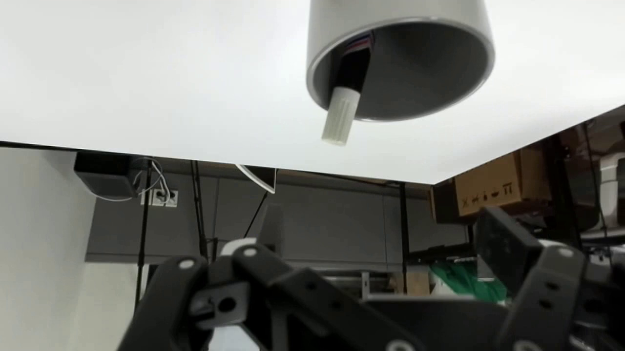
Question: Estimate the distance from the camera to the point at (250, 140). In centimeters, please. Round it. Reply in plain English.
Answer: Close to 55 centimetres.

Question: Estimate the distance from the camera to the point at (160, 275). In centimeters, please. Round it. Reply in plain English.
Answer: Close to 10 centimetres.

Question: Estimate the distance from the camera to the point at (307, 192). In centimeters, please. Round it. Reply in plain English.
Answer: Close to 292 centimetres.

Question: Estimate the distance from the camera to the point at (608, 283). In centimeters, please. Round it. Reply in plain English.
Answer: Close to 11 centimetres.

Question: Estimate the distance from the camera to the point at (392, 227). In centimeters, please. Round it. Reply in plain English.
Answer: Close to 307 centimetres.

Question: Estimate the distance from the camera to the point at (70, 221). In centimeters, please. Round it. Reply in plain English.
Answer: Close to 201 centimetres.

